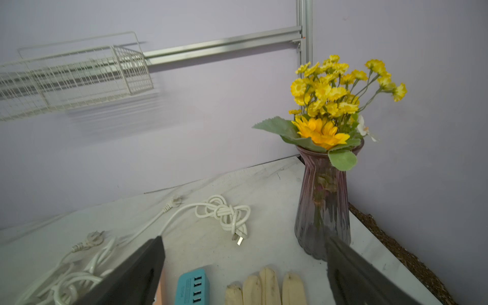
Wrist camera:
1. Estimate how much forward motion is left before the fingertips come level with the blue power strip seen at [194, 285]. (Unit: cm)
9.9
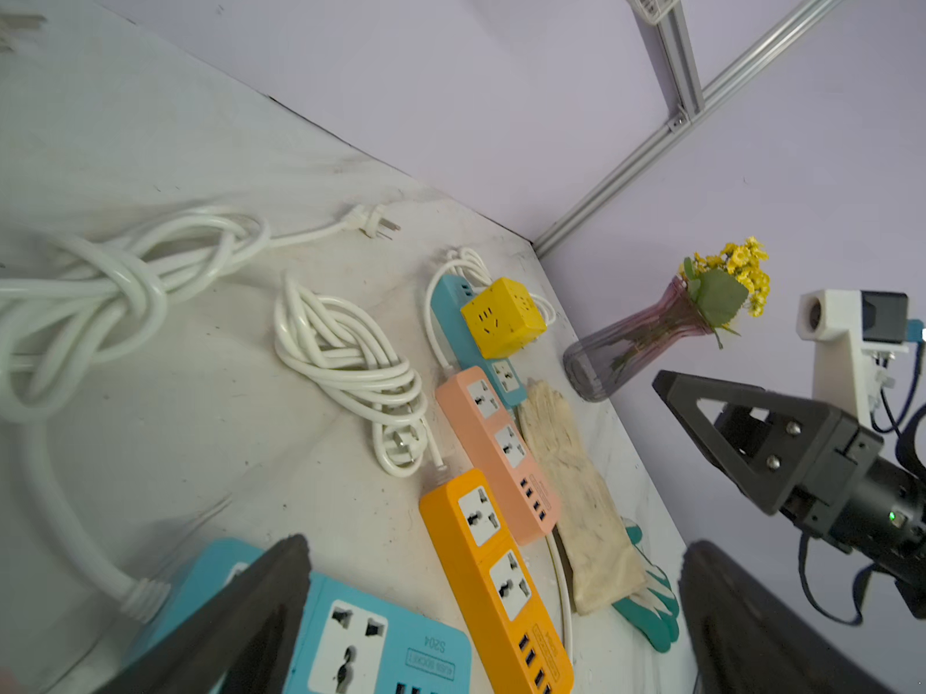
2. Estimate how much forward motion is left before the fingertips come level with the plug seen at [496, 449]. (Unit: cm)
21.4
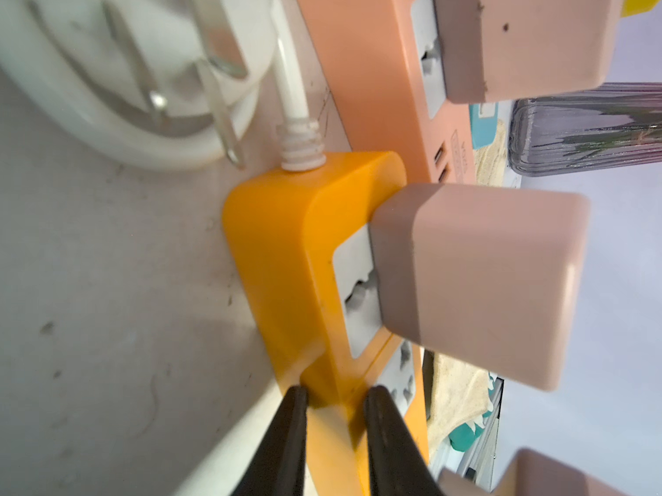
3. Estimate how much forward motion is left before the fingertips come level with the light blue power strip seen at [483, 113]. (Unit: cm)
9.9
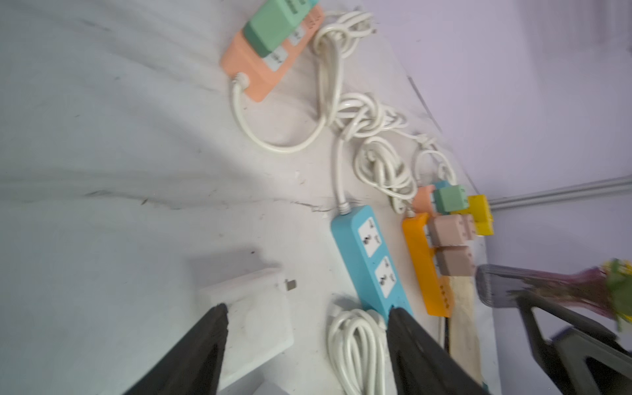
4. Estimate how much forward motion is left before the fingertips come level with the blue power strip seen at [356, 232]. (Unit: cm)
13.5
